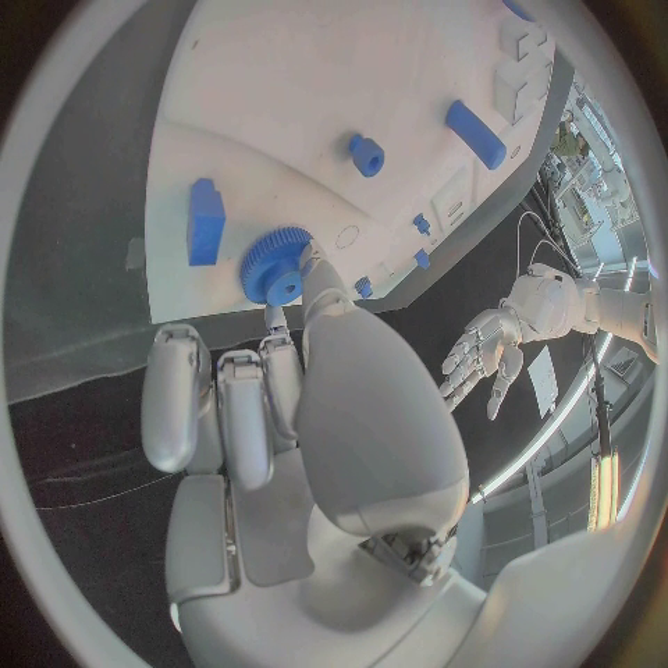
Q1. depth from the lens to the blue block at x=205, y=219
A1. The blue block at x=205, y=219 sits about 5.6 centimetres away.

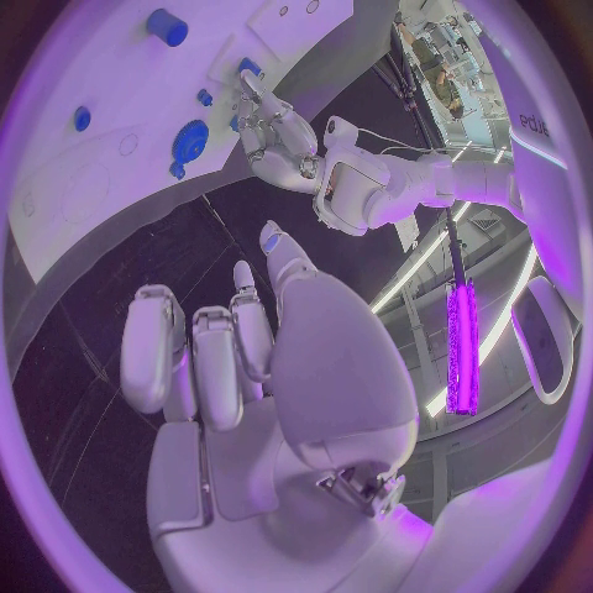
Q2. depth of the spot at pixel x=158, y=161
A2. The spot at pixel x=158, y=161 sits about 16.3 centimetres away.

